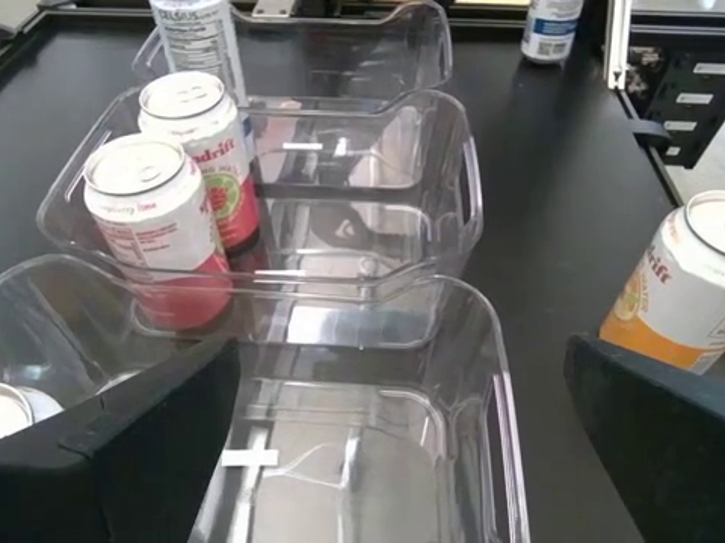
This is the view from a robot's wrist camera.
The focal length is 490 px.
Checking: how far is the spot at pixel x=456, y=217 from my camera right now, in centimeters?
32.8 centimeters.
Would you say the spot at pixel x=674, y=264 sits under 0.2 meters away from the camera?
No.
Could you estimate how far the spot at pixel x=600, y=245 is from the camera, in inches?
15.8 inches.
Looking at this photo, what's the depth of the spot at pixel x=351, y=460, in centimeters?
28.5 centimeters.
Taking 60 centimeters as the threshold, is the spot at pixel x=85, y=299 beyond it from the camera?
No.
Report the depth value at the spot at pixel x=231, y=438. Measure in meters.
0.293 meters.
